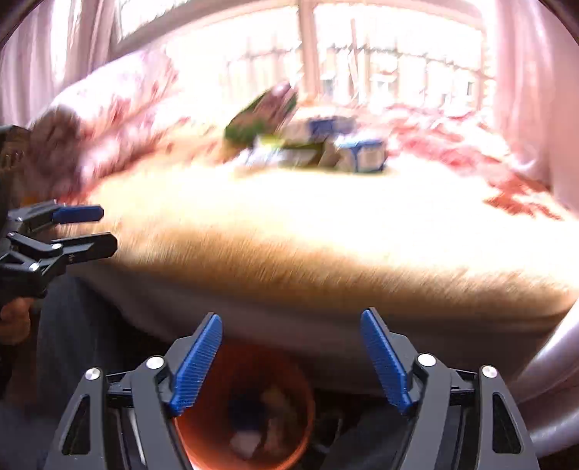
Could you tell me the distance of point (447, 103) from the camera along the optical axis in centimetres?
63.2

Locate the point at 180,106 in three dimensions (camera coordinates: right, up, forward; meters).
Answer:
(-0.376, 0.457, 0.675)

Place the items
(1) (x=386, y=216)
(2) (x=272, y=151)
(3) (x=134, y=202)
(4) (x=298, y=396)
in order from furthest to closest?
(4) (x=298, y=396) > (2) (x=272, y=151) > (3) (x=134, y=202) > (1) (x=386, y=216)

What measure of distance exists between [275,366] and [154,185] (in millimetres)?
374

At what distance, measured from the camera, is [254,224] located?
0.197 metres

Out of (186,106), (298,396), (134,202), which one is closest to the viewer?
(134,202)

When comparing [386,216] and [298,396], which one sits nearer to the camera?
[386,216]

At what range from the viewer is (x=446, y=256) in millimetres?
150

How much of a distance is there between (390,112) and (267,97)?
1.383 ft

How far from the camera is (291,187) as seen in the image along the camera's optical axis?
0.794ft

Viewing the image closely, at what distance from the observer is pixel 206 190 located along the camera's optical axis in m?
0.259

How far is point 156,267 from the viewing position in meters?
0.214

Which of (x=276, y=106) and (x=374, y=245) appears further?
(x=276, y=106)

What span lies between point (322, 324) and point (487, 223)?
0.650ft

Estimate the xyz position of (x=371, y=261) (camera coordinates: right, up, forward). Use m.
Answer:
(0.058, -0.018, 0.162)

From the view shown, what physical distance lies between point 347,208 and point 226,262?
0.113 meters

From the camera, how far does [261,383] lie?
43.9 cm

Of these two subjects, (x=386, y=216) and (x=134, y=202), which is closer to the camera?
(x=386, y=216)

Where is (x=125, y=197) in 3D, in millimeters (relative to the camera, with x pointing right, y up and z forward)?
(-246, 62, 291)

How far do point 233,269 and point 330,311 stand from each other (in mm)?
84

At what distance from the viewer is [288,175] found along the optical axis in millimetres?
283

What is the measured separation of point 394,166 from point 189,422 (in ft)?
1.789

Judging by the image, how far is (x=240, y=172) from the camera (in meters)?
0.302
